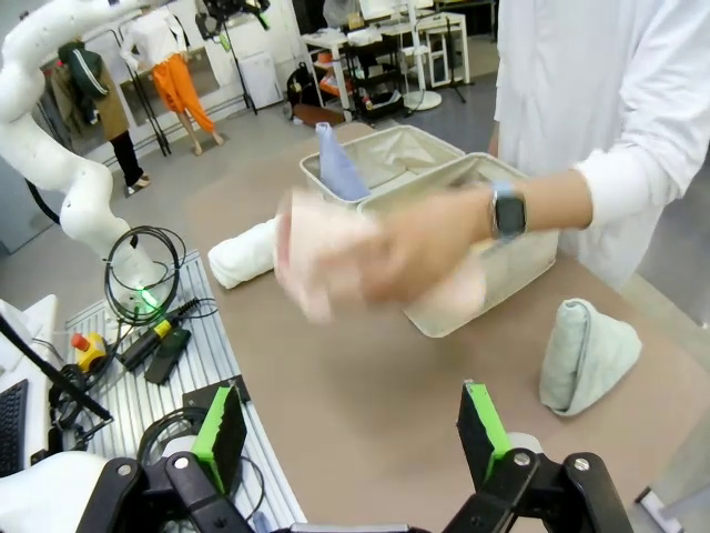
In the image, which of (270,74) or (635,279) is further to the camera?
(270,74)

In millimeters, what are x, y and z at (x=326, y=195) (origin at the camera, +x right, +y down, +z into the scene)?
(-53, -143, 721)

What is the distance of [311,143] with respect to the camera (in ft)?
3.771

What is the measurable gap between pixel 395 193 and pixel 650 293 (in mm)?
1608

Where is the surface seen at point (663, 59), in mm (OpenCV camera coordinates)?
(379, -264, 336)

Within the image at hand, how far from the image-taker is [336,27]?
301.6cm

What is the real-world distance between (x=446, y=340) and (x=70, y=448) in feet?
2.772

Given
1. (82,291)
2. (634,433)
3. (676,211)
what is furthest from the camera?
(82,291)

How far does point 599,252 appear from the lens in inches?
24.70

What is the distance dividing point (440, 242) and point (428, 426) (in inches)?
10.78

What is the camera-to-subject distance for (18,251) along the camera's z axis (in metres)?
3.174

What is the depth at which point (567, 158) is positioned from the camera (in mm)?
607

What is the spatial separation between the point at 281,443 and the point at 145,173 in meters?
3.726

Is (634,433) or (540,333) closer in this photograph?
(634,433)

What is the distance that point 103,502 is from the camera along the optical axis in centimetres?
7.2

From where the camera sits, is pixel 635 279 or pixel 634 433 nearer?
pixel 634 433

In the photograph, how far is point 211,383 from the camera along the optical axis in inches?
30.59

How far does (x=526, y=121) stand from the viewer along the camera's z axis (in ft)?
2.146

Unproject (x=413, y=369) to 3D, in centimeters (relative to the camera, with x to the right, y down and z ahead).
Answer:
(8.4, 13.7, 57.1)

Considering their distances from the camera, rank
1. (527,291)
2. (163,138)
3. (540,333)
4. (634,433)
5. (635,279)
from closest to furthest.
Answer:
(634,433) → (540,333) → (527,291) → (635,279) → (163,138)

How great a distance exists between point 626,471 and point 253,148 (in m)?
3.429

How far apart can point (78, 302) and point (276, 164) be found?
6.981 ft

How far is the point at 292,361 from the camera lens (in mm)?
620
